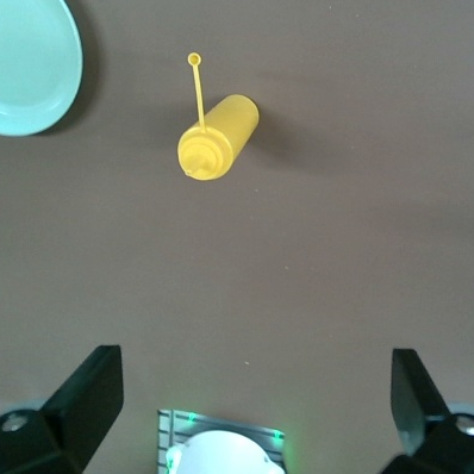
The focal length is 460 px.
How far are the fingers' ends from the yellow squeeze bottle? 240 millimeters in a straight line.
